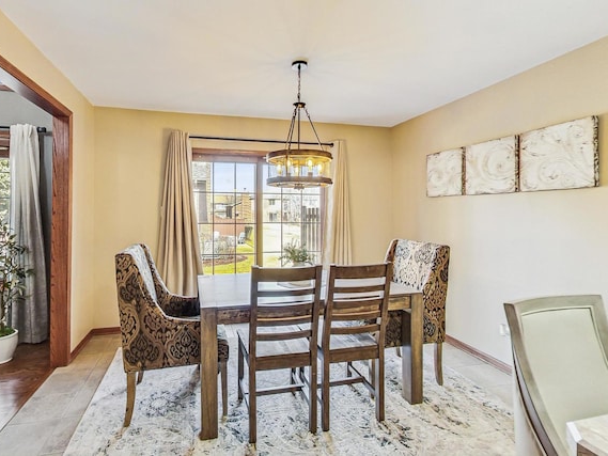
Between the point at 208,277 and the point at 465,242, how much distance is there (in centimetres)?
252

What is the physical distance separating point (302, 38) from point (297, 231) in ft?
8.48

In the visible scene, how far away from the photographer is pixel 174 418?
7.64 ft

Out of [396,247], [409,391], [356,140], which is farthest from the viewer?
[356,140]

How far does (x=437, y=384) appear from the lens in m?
2.83

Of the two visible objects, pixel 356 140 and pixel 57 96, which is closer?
pixel 57 96

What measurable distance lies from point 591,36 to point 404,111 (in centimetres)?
184

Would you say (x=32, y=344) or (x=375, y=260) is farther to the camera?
(x=375, y=260)

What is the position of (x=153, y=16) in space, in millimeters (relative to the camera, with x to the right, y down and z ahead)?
(-900, -1263, 2082)

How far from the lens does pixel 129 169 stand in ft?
12.8

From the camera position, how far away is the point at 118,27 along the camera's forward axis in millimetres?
2194

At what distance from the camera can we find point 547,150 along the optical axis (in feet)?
8.98

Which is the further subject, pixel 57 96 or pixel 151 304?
pixel 57 96

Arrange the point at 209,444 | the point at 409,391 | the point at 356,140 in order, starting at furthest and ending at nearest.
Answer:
1. the point at 356,140
2. the point at 409,391
3. the point at 209,444

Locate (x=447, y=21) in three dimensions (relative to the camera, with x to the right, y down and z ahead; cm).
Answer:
(87, -126, 220)

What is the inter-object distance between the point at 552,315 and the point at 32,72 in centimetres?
333

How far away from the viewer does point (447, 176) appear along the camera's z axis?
12.4ft

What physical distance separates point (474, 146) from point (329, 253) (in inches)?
78.4

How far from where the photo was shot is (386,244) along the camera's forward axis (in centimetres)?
478

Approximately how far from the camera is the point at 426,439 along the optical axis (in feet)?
7.08

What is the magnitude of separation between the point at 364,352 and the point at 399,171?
2.94 metres

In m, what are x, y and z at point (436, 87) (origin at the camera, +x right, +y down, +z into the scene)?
(1.22, -1.30, 3.31)

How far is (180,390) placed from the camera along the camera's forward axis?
269cm
